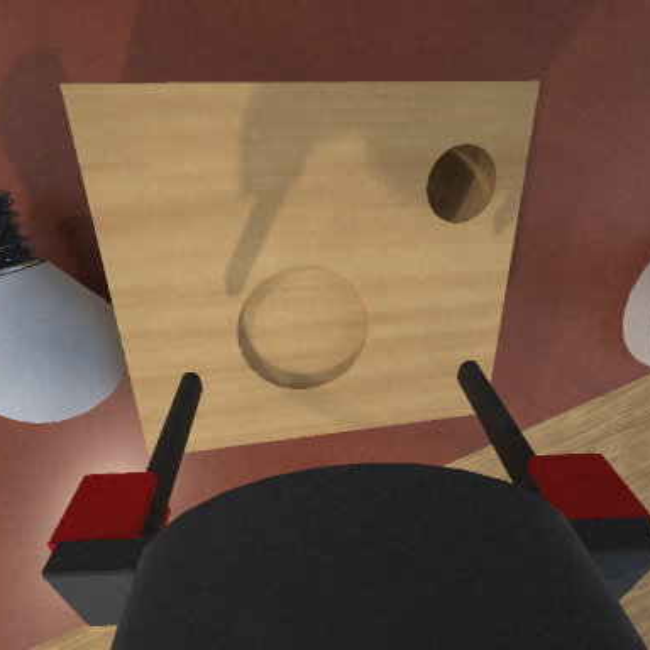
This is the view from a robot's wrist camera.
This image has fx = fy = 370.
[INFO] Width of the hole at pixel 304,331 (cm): 5.1
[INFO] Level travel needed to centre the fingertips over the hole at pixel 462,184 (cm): 7.7
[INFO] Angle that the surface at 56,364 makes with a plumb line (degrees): 60
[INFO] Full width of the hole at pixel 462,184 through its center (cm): 2.6
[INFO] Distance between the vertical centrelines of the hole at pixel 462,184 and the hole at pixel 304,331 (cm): 7.7
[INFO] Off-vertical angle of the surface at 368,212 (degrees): 90
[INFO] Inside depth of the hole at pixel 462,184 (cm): 3.6
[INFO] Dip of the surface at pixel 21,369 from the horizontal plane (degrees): 13
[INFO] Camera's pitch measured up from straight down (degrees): 24
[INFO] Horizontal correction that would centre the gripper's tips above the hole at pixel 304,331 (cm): 0.6
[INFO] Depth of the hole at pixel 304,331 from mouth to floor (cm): 0.4
